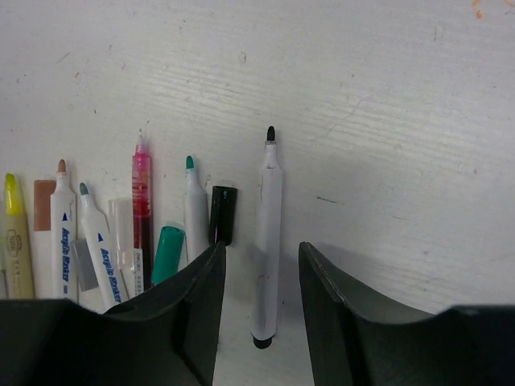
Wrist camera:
**Is the black cap at (221, 214) right of the gripper or left of it?**
left

**The brown cap at (44, 205) left of the gripper? True or false?**
true

**The green cap at (167, 253) is on the left or the right of the end effector?**
left

